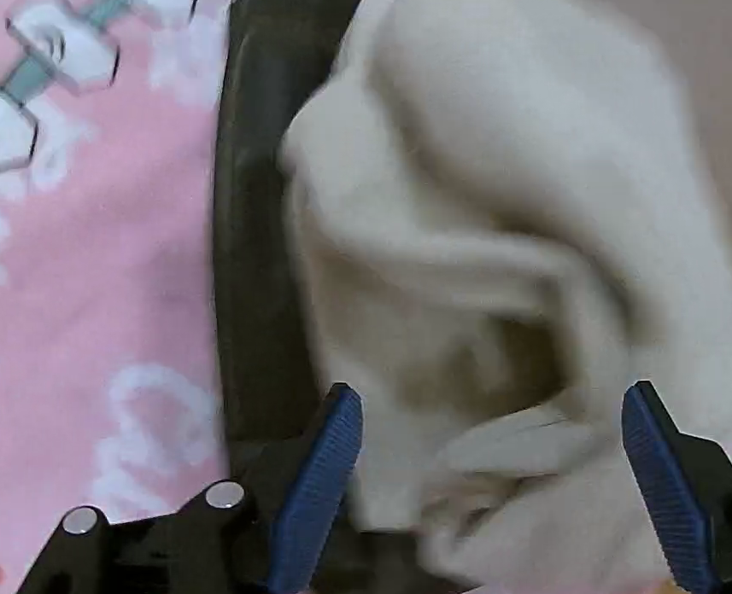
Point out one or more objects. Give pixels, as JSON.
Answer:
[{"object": "pink printed bedcover", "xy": [19, 260]}]

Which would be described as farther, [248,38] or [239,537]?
[248,38]

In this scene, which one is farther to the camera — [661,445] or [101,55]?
[101,55]

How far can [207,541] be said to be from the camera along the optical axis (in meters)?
0.071

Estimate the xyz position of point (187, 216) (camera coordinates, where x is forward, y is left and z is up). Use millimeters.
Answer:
(264, 96, 40)

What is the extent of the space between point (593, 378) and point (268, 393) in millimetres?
146

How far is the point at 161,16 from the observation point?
260mm

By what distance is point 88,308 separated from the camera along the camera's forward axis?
0.238 m

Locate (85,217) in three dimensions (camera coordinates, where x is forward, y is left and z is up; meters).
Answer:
(0.238, 0.145, 0.037)

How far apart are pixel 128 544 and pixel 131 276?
198mm

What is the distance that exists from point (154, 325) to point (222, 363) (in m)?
0.045

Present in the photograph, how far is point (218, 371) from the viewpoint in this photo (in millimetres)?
256

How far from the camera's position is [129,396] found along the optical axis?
0.242m

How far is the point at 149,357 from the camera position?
0.819 feet

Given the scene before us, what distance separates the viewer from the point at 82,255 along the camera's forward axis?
23.7 centimetres

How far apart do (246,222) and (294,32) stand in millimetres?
108

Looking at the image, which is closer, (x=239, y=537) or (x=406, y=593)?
(x=239, y=537)

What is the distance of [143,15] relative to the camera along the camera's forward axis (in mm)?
255
